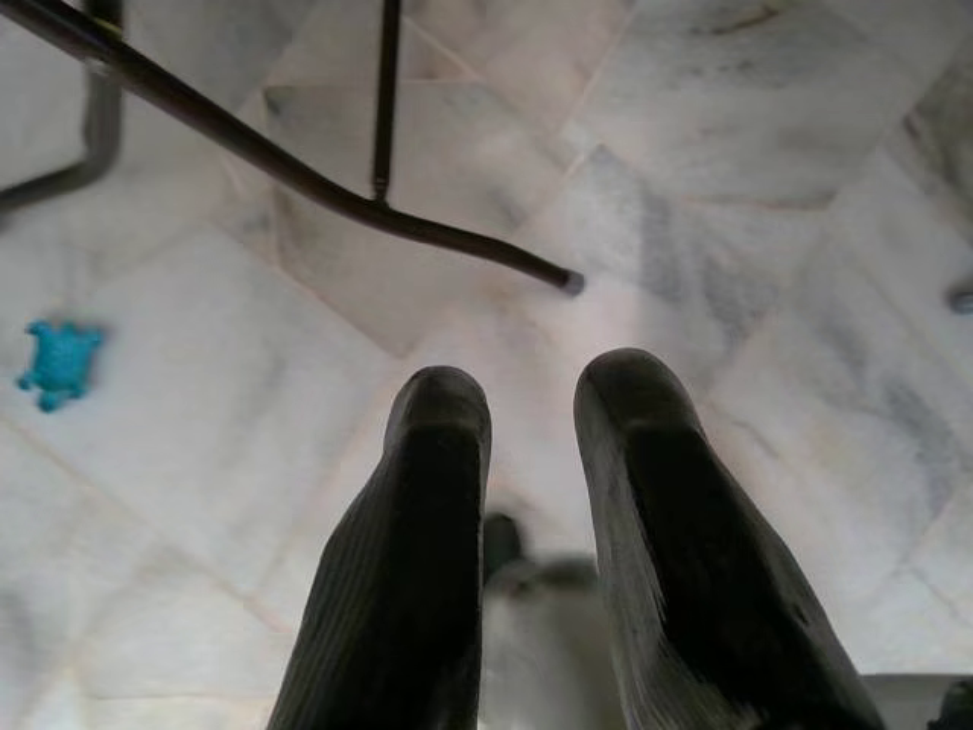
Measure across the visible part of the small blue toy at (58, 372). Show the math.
True size ≈ 9.2 cm
Edge pixels: (52, 412), (68, 320)
Size in pixels = √((68 − 52)² + (412 − 320)²) = 93 px
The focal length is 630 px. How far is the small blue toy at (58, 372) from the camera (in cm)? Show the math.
Depth = focal length × true size / size in pixels = 630 × 9.2 / 93 = 62.3 cm
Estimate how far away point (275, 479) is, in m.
0.64
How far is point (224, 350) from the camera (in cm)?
64.5
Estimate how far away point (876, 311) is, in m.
0.69
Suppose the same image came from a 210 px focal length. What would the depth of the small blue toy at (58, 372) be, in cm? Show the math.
Depth = focal length × true size / size in pixels = 210 × 9.2 / 93 = 20.8 cm
